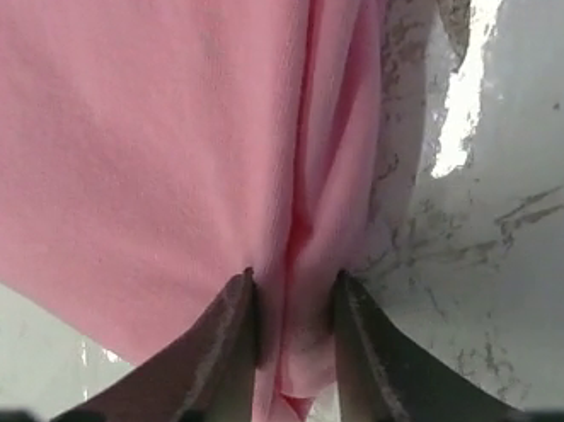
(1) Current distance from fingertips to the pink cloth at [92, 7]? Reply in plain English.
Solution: 8.5 cm from the fingertips.
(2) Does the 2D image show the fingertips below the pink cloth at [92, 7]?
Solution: Yes.
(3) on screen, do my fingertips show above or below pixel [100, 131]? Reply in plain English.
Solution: In the shot, the fingertips are below pixel [100, 131].
